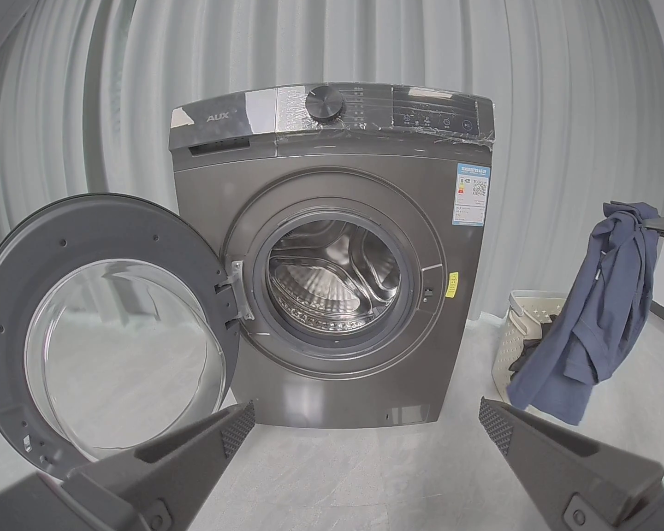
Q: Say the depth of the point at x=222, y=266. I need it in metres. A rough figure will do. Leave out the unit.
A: 0.43
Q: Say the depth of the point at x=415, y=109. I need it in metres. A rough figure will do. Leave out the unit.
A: 0.34
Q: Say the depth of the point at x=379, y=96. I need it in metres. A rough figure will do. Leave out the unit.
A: 0.34
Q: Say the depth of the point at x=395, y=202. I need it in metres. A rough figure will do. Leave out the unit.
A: 0.41
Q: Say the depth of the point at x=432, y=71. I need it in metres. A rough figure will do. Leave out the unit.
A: 0.78
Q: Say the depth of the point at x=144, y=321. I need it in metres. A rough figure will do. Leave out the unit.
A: 1.18
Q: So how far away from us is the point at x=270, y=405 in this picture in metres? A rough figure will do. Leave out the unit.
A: 0.60
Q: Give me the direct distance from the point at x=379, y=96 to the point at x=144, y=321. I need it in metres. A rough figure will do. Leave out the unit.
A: 1.55
